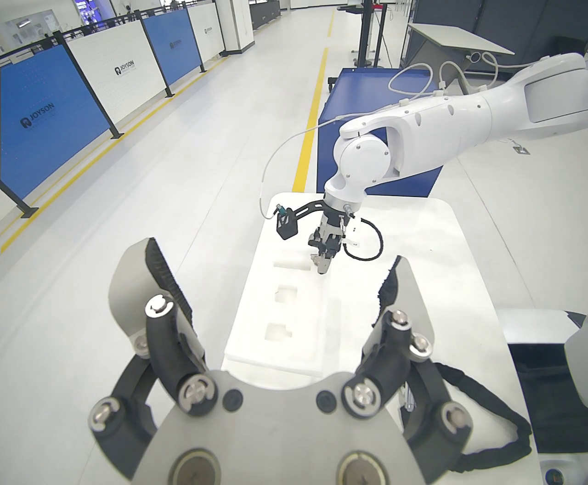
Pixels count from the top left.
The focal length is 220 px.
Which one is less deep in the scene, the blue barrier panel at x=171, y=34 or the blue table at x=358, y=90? the blue table
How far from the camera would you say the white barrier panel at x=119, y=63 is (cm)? roughly 265.6 centimeters
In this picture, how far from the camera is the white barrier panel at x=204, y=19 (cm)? roughly 411.9 centimeters
